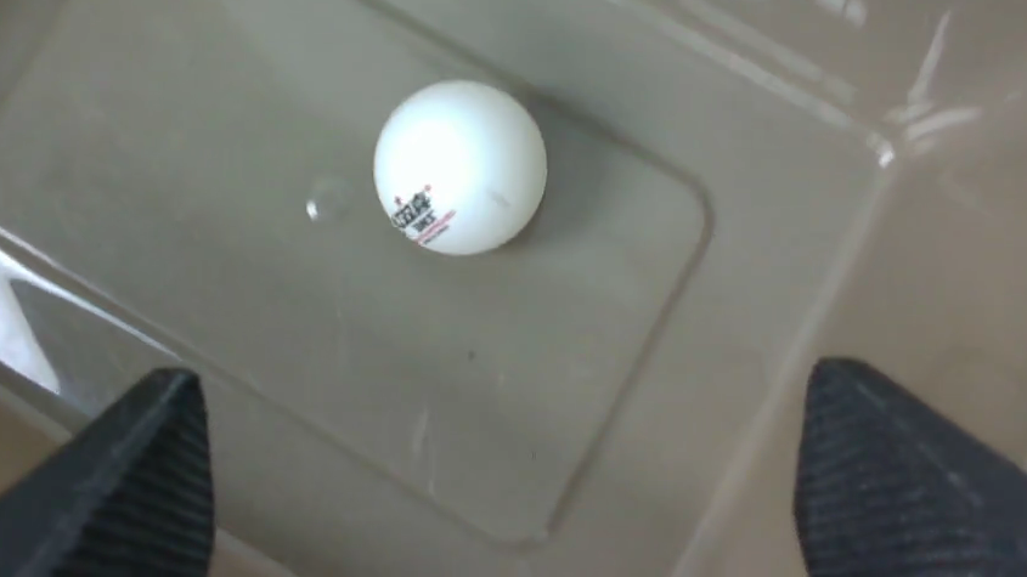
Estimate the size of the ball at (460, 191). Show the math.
Physical span ~ 3.9 cm
Edges: (460, 80), (460, 254)
Apparent span = 254 - 80 = 174 px
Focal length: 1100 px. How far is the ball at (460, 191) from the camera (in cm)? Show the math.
Depth = focal length * physical span / apparent span = 1100 * 3.9 / 174 = 24.7 cm
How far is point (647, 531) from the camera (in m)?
0.261
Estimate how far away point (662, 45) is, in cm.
27.8
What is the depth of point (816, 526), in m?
0.113
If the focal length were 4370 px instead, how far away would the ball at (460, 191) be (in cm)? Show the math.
Depth = focal length * physical span / apparent span = 4370 * 3.9 / 174 = 97.9 cm
